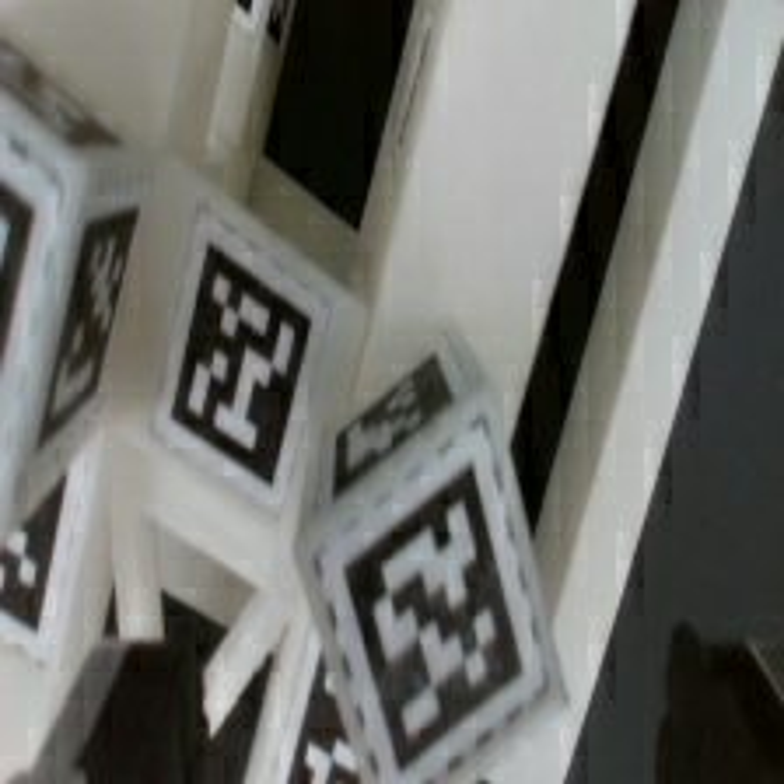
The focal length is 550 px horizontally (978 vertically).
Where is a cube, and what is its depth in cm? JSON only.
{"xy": [414, 558], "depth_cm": 7.1}
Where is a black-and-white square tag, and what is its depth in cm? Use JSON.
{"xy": [103, 264], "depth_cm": 7.7}
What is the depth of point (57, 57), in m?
0.084
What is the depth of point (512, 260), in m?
0.096
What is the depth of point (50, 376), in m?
0.070
